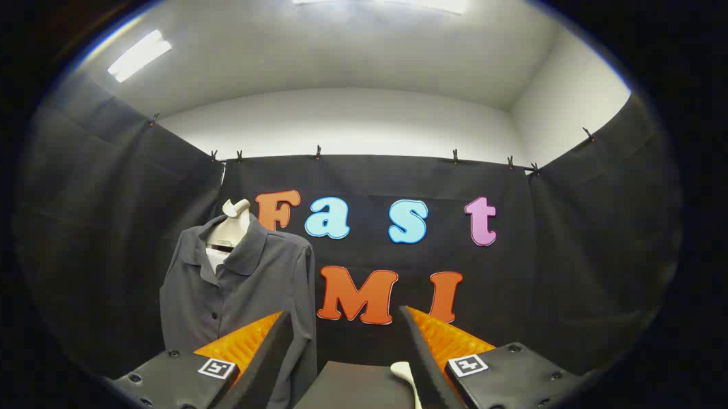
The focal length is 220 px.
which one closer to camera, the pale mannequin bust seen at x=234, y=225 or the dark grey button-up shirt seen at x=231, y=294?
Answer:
The nearer one is the dark grey button-up shirt.
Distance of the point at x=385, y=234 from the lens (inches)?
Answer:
It's roughly 43.0 inches from the lens.
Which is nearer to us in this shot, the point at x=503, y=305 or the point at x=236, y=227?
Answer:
The closer one is the point at x=236, y=227.
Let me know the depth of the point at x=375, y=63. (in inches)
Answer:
67.5 inches from the camera.
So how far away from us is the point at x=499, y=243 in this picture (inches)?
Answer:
It's roughly 40.2 inches from the lens.
